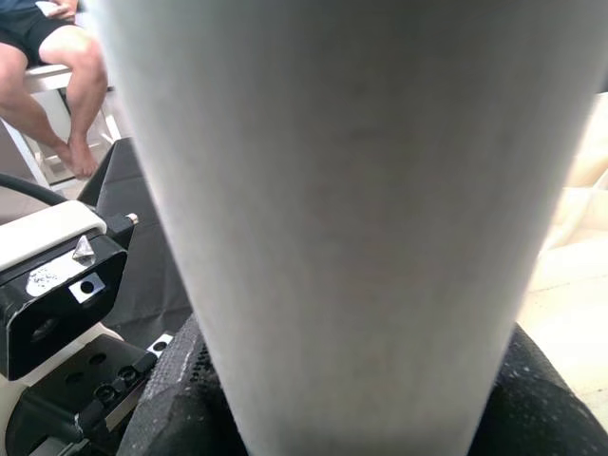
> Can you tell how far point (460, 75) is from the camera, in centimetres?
About 4.0 centimetres from the camera.
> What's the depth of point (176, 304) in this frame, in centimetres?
Somewhere near 35.9 centimetres.
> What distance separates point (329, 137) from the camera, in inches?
1.7 inches or so.
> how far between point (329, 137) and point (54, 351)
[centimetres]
13.3 centimetres
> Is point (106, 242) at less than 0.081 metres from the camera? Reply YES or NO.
NO
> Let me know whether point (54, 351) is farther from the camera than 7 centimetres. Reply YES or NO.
YES
